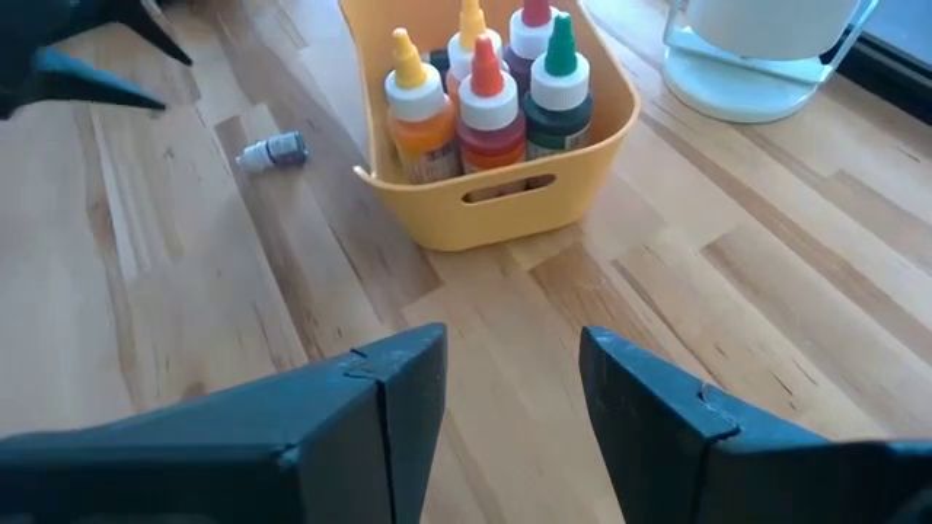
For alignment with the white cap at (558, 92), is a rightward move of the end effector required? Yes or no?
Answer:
Yes
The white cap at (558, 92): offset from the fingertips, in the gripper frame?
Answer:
0.028 metres to the right, 0.054 metres up, 0.137 metres forward
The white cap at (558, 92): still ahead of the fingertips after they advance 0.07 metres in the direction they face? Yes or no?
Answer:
Yes
